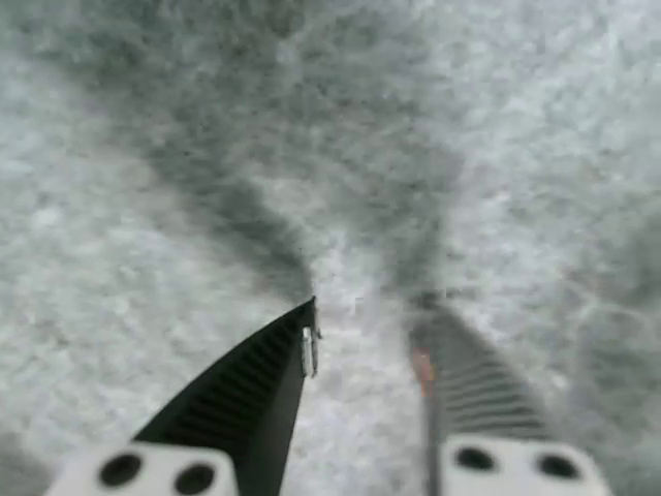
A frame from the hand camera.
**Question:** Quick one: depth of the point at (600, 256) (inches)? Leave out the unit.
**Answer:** 4.5

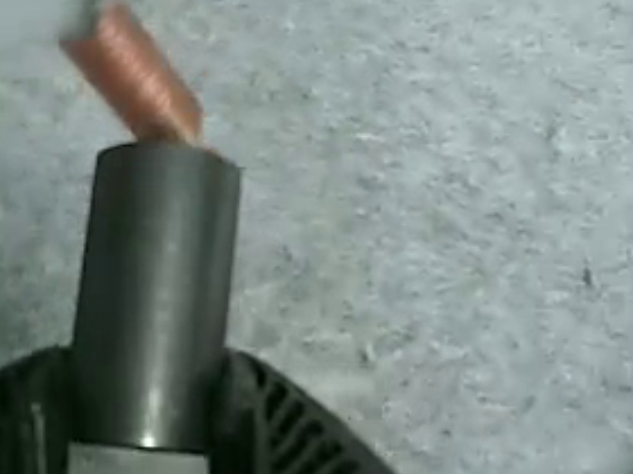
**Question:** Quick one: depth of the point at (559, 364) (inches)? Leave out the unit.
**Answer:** 10.2

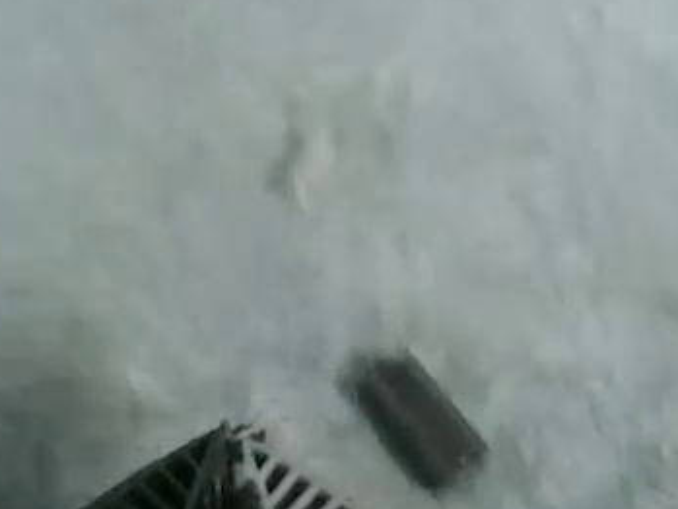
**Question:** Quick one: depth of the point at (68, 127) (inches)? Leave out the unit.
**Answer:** 11.8

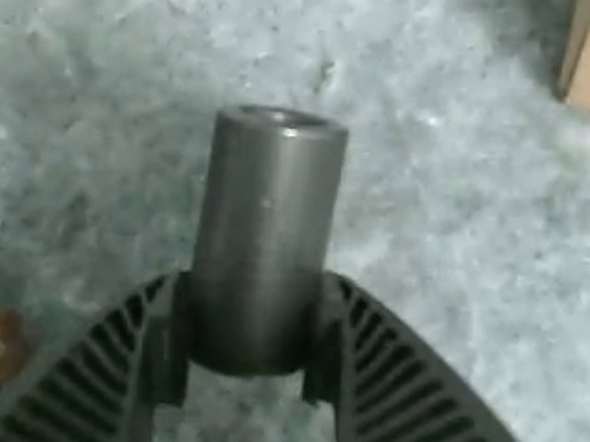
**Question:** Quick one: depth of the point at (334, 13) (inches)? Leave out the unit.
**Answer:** 7.4

